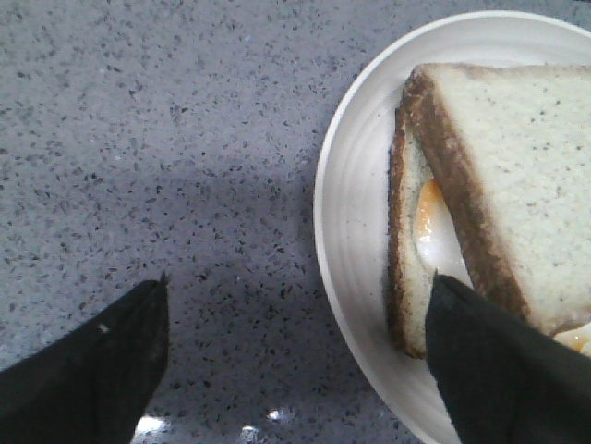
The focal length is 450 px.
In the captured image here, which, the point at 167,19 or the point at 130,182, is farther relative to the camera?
the point at 167,19

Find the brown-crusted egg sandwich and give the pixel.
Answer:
(489, 204)

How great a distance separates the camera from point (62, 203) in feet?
0.584

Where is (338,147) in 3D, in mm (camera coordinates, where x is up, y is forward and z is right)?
(22, 185, 17)

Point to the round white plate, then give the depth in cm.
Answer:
(346, 232), 18.9 cm

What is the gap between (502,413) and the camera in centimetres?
7.9

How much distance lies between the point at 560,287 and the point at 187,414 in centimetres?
13.5

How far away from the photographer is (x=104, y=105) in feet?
0.625

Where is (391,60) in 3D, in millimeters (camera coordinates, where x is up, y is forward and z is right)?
(60, 194, 41)

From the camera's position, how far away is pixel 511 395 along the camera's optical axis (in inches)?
3.03

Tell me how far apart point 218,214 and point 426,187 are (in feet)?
0.280

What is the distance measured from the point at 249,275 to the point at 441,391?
100mm

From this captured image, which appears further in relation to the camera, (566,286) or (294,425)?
(294,425)

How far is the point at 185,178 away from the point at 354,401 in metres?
0.113

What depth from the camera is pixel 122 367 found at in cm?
8.3

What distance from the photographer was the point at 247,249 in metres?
0.187

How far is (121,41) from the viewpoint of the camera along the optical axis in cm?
19.9

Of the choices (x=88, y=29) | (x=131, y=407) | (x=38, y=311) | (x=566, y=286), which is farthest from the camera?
(x=88, y=29)

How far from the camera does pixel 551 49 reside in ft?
0.716
